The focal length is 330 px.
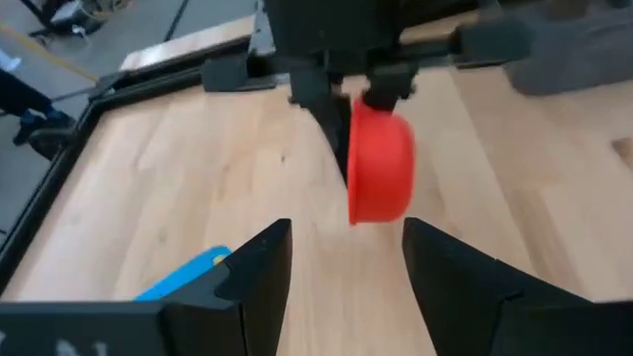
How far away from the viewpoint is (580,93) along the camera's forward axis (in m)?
0.309

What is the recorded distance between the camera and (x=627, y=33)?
266 mm

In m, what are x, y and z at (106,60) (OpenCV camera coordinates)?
(-1.746, -0.976, 2.746)

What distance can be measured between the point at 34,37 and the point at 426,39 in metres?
4.994

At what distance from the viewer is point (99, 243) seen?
1.256 ft

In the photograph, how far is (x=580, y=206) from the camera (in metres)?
0.249

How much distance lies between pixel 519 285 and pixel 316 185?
27.9 cm

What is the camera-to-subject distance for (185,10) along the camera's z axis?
9.521 feet

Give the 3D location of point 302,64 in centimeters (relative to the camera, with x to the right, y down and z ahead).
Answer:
(-0.8, -6.5, 19.1)

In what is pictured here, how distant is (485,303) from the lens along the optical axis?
6.3 centimetres

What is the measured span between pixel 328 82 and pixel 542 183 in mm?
205

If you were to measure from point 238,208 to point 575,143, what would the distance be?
321mm

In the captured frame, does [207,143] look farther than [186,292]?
Yes

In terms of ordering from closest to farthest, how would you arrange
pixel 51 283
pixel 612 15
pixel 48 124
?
1. pixel 612 15
2. pixel 51 283
3. pixel 48 124

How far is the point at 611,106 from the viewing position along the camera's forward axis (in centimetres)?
29.1

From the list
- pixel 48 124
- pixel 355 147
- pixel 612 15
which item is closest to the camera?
pixel 355 147

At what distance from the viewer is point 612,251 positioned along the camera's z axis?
22.6 cm

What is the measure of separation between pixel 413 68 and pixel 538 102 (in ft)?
0.690

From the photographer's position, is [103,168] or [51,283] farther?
[103,168]

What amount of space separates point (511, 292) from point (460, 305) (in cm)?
1.5

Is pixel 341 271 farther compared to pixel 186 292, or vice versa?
pixel 341 271

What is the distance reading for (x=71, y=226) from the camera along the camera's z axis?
0.415 metres

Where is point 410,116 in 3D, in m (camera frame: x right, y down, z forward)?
(0.101, -0.066, 0.354)
